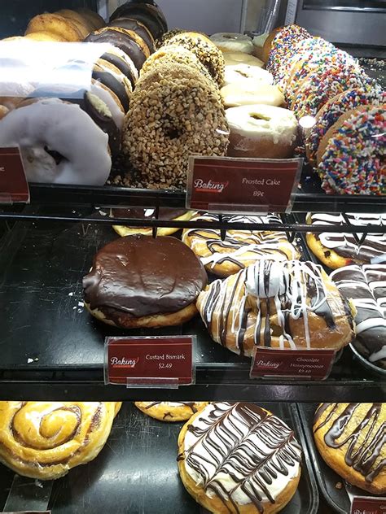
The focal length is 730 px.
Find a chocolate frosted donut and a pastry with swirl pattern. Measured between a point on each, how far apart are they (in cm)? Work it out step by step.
Chocolate frosted donut: at (143, 282), depth ≈ 65.1 cm
Pastry with swirl pattern: at (275, 308), depth ≈ 62.7 cm
Difference in the image plane ≈ 11.7 cm
Depth difference = 65.1 - 62.7 = 2.4 cm
Straight-line distance = √(difference in the image plane² + depth difference²) = √(11.7² + 2.4²) = 11.9 cm
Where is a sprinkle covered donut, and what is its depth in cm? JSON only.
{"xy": [173, 123], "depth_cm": 58.7}
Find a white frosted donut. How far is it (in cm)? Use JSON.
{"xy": [261, 132], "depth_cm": 64.0}
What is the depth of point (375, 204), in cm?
57.1
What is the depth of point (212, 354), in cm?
63.7
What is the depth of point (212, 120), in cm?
58.9
